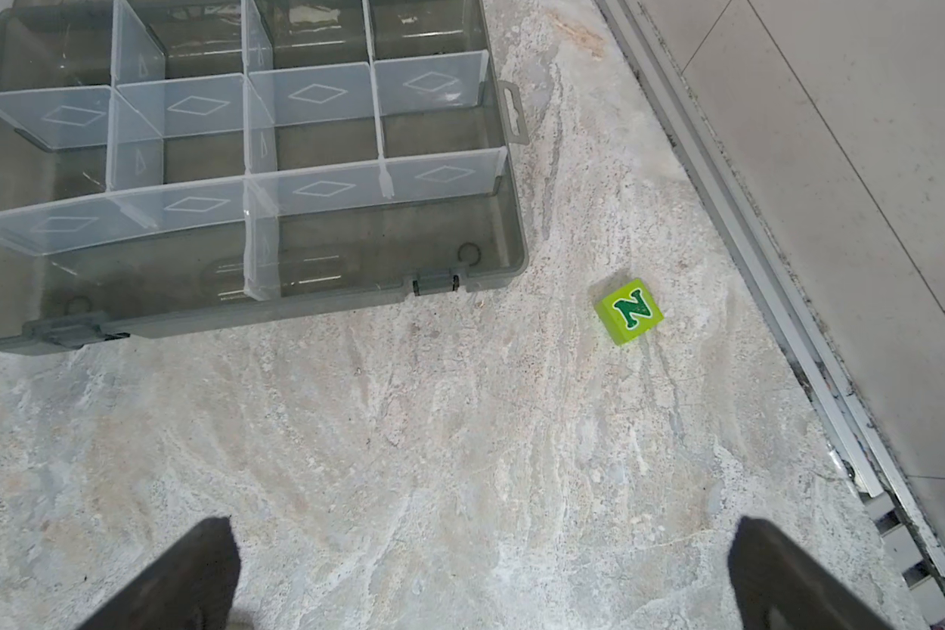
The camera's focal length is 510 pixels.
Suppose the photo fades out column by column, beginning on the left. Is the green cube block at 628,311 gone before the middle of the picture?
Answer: No.
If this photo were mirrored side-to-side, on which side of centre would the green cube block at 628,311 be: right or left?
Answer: Left.
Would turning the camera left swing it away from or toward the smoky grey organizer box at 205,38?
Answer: Toward.
